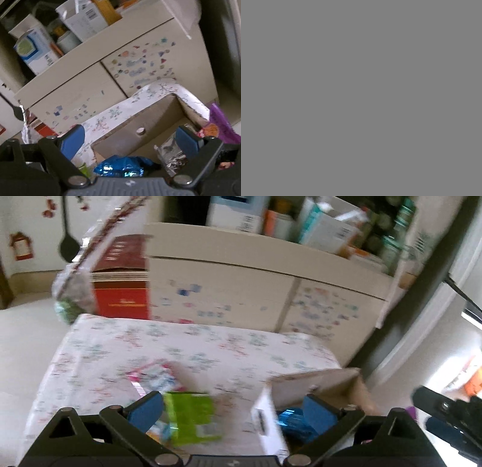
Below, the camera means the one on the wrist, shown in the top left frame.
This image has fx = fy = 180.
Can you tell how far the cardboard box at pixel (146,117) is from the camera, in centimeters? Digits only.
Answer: 33.5
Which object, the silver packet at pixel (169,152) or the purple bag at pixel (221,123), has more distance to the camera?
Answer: silver packet
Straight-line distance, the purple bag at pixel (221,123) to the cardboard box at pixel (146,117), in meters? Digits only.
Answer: 0.160
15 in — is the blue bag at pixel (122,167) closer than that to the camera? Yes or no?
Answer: yes
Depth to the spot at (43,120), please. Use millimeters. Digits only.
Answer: 518
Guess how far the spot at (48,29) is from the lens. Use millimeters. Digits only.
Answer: 437
